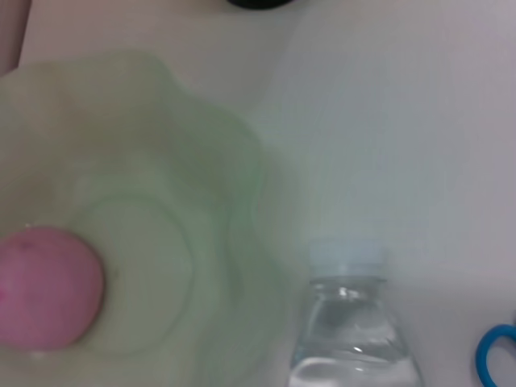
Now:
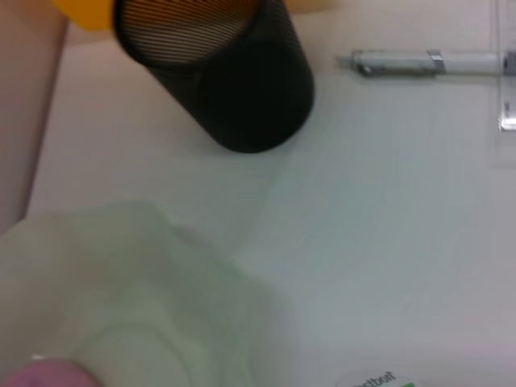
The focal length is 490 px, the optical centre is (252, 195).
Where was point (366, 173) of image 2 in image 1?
[390, 29]
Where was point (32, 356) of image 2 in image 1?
[27, 225]
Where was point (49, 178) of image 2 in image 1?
[38, 42]
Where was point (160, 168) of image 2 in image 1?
[159, 28]
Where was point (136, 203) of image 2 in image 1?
[134, 51]
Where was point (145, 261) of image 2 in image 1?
[145, 121]
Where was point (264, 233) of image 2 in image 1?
[274, 97]
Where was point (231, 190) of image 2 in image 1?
[238, 52]
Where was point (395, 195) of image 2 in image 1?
[421, 52]
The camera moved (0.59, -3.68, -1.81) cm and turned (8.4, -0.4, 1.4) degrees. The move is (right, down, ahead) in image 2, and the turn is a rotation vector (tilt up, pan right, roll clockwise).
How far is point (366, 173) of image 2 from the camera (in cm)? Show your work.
In image 1: (390, 29)
Lens distortion: small
With the camera's turn undone = (390, 29) rotated by (-8.4, 0.4, -1.4) degrees = (385, 102)
Disparity in y = 102 - 173 = -71 px
Pixels from centre = 102 - 195 = -93 px
Depth = (focal length * move down - pixels from centre * move ahead) / disparity = (490 * (-3.68) - (-93) * (-1.81)) / (-71) = (-1803.2 - 168.33) / (-71) = -1971.53 / (-71) = 27.8 cm
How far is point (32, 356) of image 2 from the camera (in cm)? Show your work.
In image 1: (27, 225)
Lens distortion: small
With the camera's turn undone = (27, 225) rotated by (-8.4, 0.4, -1.4) degrees = (28, 304)
Disparity in y = 304 - 356 = -52 px
Pixels from centre = 304 - 195 = 109 px
Depth = (focal length * move down - pixels from centre * move ahead) / disparity = (490 * (-3.68) - 109 * (-1.81)) / (-52) = (-1803.2 - (-197.29)) / (-52) = -1605.91 / (-52) = 30.9 cm
